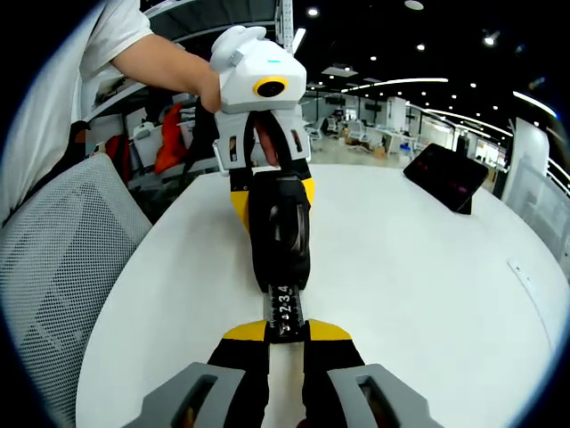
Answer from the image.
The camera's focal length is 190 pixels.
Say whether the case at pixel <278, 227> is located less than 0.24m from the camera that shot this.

Yes

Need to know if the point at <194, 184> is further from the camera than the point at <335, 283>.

Yes

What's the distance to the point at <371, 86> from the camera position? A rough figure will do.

The depth is 4.07m.

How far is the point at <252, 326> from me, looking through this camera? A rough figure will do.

Estimated at 0.09m.

